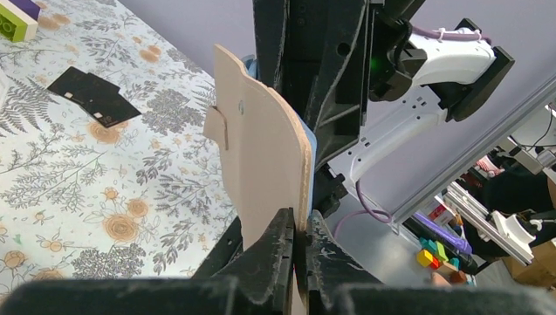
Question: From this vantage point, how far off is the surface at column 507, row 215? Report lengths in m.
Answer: 1.372

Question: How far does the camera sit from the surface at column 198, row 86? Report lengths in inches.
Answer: 32.9

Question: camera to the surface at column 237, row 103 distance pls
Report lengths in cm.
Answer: 18.8

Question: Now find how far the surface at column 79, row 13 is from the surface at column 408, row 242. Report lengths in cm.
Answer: 87.1

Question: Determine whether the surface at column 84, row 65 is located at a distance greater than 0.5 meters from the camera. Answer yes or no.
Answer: yes

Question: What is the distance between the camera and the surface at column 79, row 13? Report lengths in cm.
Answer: 76.9

